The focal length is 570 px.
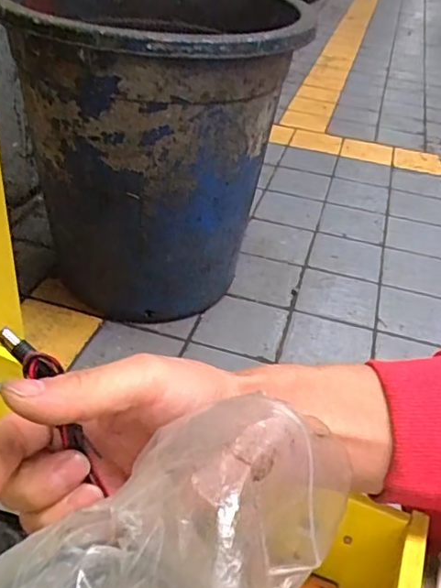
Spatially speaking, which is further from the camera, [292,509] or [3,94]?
[3,94]

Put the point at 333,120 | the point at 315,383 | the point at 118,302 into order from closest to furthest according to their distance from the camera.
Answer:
the point at 315,383 → the point at 118,302 → the point at 333,120

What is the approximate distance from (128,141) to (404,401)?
569mm

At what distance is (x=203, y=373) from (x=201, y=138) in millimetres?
555

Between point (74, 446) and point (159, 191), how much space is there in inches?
23.44

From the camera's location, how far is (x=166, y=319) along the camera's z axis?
1.021 meters

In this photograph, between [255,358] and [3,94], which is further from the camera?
[3,94]

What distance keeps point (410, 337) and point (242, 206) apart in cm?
41.2

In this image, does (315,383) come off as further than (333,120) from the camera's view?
No

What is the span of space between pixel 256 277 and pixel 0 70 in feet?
2.081

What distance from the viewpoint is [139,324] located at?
1007mm

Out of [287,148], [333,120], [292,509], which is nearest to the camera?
[292,509]

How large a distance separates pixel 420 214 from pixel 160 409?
4.286 ft

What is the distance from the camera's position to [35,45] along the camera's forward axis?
678mm

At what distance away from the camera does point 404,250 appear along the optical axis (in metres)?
1.310

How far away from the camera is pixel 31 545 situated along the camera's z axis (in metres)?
0.195

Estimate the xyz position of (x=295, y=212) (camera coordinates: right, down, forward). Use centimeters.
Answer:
(18.4, -20.1, 139.0)

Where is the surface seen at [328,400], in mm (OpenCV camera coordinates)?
(60, 59, 316)

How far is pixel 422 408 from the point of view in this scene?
12.42 inches

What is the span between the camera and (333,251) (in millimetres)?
1281

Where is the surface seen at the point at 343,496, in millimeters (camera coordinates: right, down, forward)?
(54, 89, 250)

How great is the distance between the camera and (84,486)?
270 mm

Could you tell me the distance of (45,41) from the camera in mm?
669
